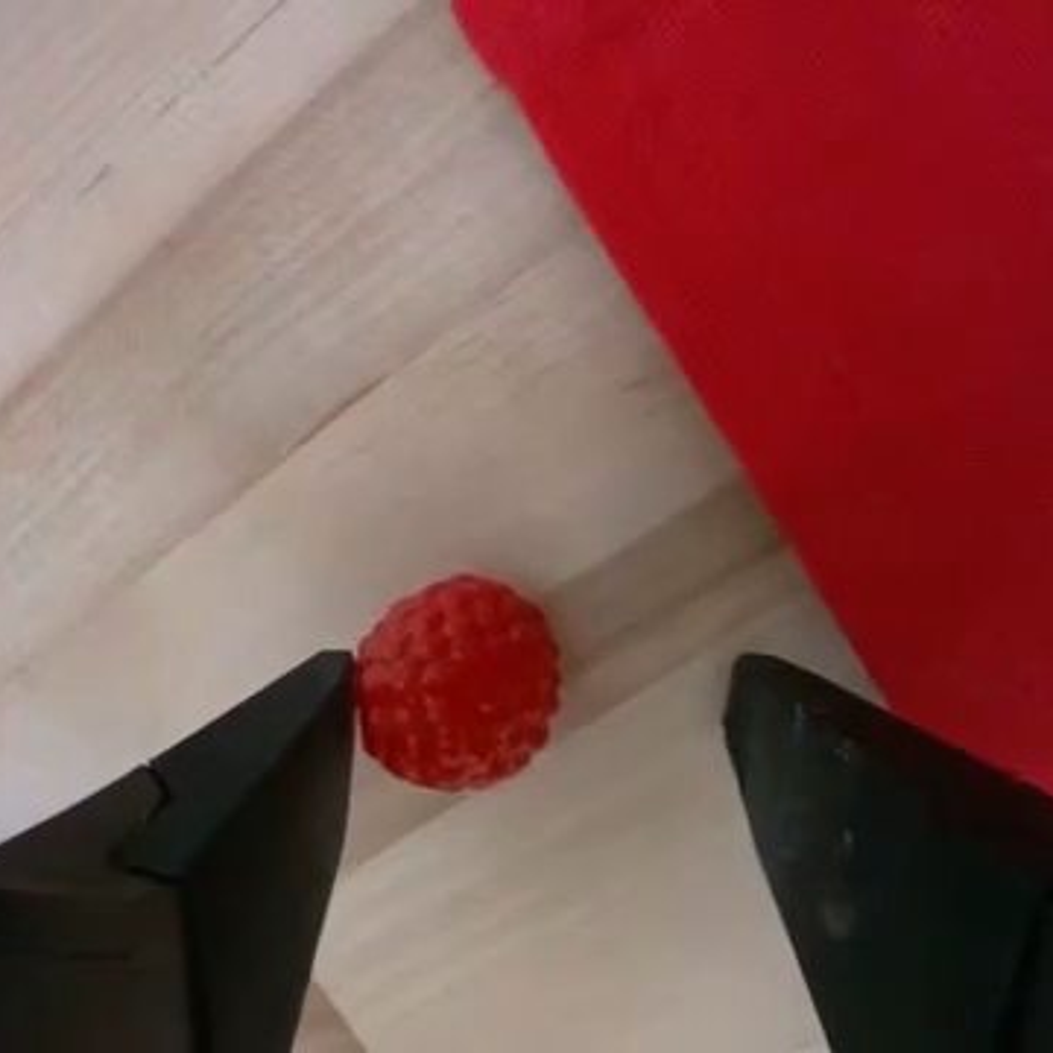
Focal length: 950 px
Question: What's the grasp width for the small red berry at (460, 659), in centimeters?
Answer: Around 2.1 cm across.

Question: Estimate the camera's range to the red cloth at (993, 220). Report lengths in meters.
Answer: The red cloth at (993, 220) sits about 0.088 m away.

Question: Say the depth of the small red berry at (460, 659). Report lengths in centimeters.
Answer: I'd estimate 9.7 cm.

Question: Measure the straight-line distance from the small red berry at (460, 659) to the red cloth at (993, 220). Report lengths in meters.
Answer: 0.066 m or so.

